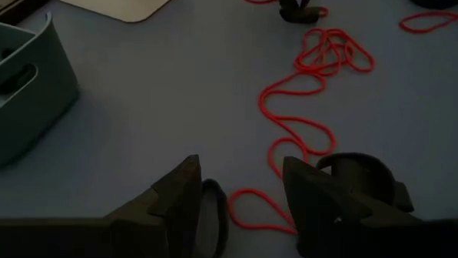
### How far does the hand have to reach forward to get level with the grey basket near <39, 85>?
Around 109 mm forward.

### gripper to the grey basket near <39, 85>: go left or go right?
Left!

